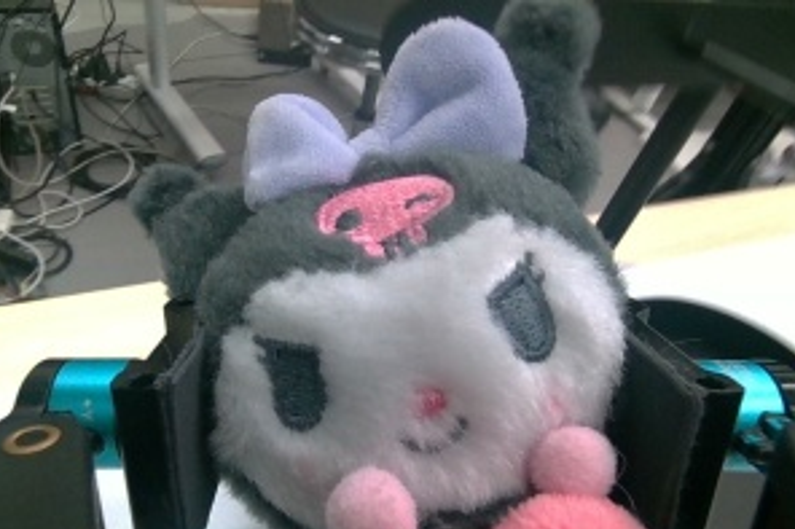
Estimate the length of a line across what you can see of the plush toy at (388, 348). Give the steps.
Real span ≈ 5.9 cm
Edge pixels: (215, 372), (622, 317)
Apparent span = √((622 - 215)² + (372 - 317)²) = 411 px
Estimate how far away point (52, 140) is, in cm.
138.8
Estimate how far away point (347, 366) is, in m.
0.076
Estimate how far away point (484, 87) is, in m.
0.091
